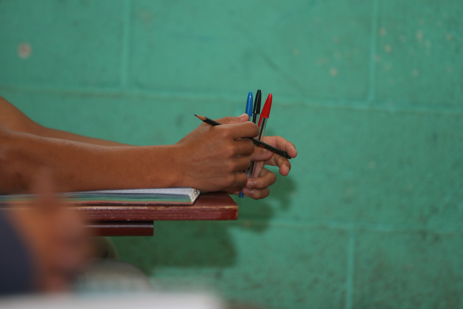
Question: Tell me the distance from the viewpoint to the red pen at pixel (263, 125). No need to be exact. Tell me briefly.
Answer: About 594 millimetres from the camera.

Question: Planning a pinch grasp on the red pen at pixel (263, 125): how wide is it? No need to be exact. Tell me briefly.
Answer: I'd estimate 11 millimetres.

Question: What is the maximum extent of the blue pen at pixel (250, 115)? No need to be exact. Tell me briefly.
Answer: around 149 millimetres

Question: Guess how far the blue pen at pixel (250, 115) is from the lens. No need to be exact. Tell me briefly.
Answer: Maybe 584 millimetres.

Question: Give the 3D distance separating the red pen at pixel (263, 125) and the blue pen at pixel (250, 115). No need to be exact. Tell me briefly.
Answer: Just about 25 millimetres.

